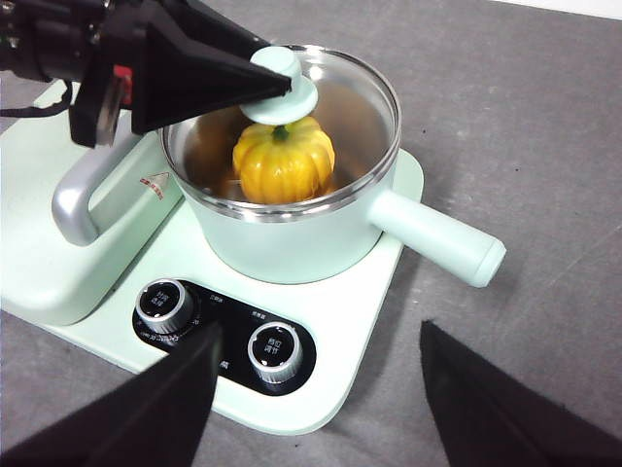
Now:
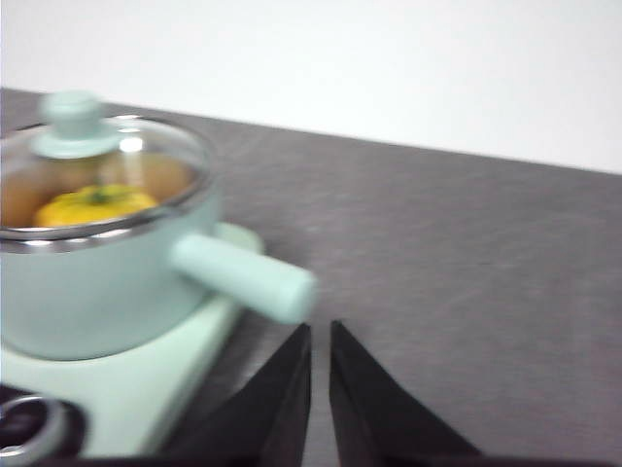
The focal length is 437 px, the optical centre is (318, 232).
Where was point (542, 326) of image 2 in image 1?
out of view
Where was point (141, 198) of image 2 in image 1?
[320, 134]
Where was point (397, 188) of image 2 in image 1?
[557, 77]
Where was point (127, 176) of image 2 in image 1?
hidden
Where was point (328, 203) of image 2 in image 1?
[477, 100]
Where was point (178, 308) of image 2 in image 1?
[364, 246]
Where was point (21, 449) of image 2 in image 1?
[277, 368]
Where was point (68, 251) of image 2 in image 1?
[297, 220]
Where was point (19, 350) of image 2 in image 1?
[242, 273]
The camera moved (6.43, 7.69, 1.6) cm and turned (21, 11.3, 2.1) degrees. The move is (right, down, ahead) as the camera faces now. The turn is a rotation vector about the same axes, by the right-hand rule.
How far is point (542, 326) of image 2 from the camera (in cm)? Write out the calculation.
In image 1: out of view, so can't triangulate
Depth ≈ 39.0 cm
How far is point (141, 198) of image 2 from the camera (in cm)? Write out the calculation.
In image 1: (320, 134)
Lens distortion: small
Without the rotation = (320, 134) rotated by (-21, -11.3, -2.1) degrees = (232, 298)
Disparity in y = 298 - 198 = 100 px
Pixels from centre = 298 - 232 = 66 px
Depth = (focal length · move down - pixels from centre · move ahead) / disparity = (437 · 7.69 - 66 · 1.6) / 100 = (3360.53 - 105.6) / 100 = 3254.93 / 100 = 32.5 cm
